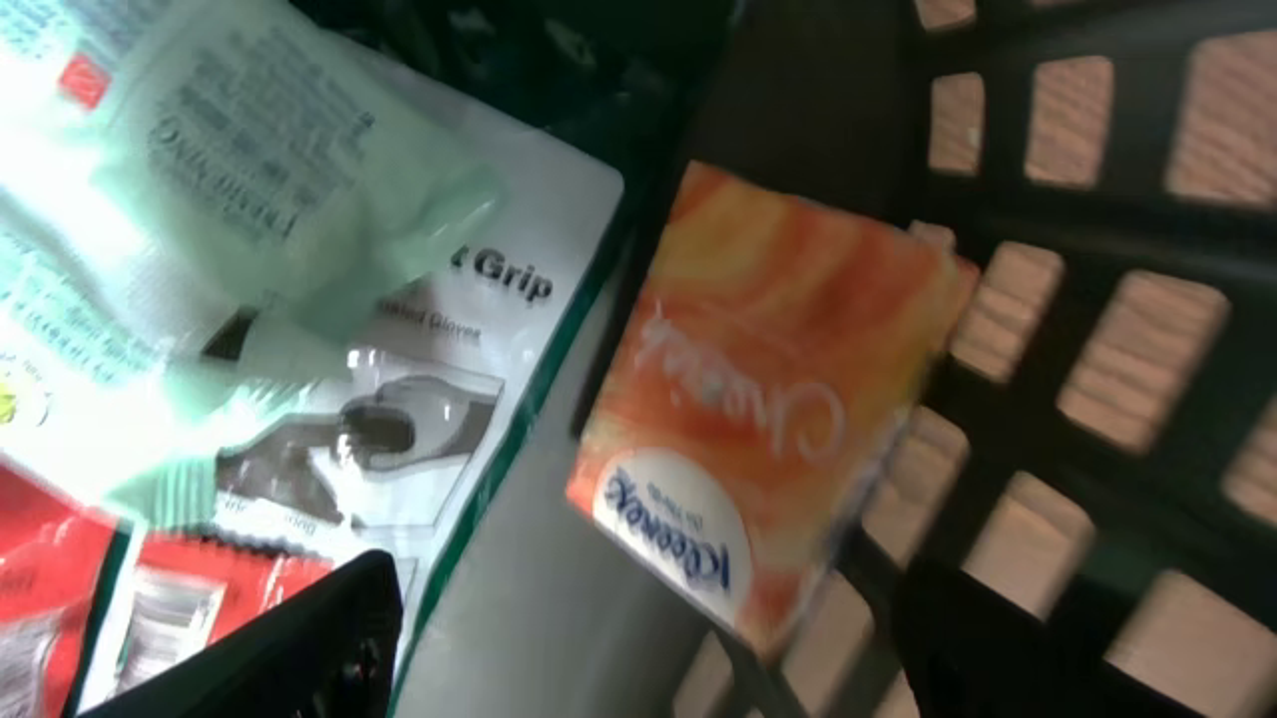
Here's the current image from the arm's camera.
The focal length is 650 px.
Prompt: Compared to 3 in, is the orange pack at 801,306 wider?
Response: no

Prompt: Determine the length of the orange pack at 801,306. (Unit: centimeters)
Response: approx. 7.1 cm

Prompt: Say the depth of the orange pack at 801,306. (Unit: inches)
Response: approx. 4.1 in

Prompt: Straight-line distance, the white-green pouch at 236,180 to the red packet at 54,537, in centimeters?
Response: approx. 6.7 cm

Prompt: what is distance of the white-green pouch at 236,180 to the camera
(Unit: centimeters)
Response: approx. 8.9 cm

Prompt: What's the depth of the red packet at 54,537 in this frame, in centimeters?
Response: approx. 10.3 cm

